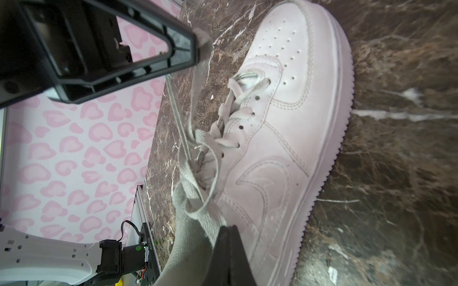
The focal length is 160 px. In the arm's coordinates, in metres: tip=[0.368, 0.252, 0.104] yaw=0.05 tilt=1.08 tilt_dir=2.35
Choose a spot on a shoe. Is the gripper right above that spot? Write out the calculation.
Shoe: pixel (252, 183)
Going straight down, the gripper lands at: (276, 223)
Offset right in the picture ≈ -0.003 m
Offset up in the picture ≈ 0.028 m
Picture right, in the arm's axes = (cos(yaw), sin(yaw)) = (cos(0.05), sin(0.05)) = (0.999, 0.050)
Picture up, in the arm's axes = (-sin(yaw), cos(yaw)) = (-0.050, 0.999)
Move = offset right · picture right + offset up · picture up = -0.003 · (0.999, 0.050) + 0.028 · (-0.050, 0.999) = (-0.004, 0.028) m
Target = tip + move = (0.368, 0.252) + (-0.004, 0.028) = (0.364, 0.280) m
Length of the move = √((-0.004)² + 0.028²) = 0.028 m
Lined up (within 0.02 m)? 0.028 ≥ 0.02, so no
